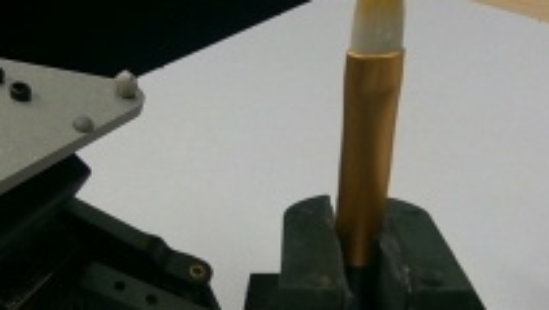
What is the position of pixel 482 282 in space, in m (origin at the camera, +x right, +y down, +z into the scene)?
(0.096, 0.059, 0.251)

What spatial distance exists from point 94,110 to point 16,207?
0.030 m

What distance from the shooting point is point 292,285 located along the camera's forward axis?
0.072m

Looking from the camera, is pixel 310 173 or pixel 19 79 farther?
pixel 310 173

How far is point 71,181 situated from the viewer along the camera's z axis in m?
0.147

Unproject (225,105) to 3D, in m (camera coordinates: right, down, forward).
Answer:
(-0.037, -0.036, 0.437)

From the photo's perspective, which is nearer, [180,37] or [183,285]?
[183,285]

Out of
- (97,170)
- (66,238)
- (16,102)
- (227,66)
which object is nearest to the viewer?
(16,102)

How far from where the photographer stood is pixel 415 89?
398 mm

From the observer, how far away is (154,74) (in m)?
0.508

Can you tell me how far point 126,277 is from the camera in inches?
6.64

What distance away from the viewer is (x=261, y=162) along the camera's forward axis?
36.7 cm

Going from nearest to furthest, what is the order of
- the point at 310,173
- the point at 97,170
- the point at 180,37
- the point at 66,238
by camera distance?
the point at 66,238
the point at 310,173
the point at 97,170
the point at 180,37

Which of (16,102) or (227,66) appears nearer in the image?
(16,102)

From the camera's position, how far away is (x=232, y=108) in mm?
432

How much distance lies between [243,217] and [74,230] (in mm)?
158

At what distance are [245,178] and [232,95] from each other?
110 millimetres

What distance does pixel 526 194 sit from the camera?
0.291 m

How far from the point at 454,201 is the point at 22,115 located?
0.757ft

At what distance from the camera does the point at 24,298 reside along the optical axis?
150 millimetres

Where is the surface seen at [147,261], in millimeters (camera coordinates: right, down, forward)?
(-40, 34, 177)

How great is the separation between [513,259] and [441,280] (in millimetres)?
210
